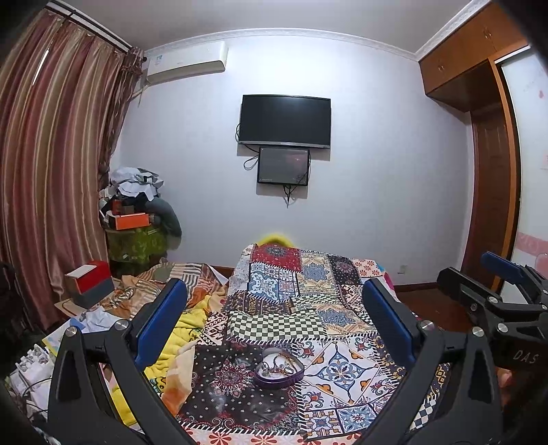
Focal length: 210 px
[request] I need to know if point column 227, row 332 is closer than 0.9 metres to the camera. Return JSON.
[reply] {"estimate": true}
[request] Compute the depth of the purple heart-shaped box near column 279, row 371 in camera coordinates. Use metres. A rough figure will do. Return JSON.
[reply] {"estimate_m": 0.3}
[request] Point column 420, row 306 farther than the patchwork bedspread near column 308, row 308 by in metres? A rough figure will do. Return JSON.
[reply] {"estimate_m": 0.9}
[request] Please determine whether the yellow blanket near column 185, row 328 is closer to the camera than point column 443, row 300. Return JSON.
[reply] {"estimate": true}
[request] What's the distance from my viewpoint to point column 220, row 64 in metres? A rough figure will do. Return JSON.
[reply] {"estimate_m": 1.5}
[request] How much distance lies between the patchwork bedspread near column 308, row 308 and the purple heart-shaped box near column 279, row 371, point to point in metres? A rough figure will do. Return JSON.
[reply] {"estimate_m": 0.3}
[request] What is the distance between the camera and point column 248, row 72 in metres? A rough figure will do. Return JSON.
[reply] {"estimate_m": 1.6}
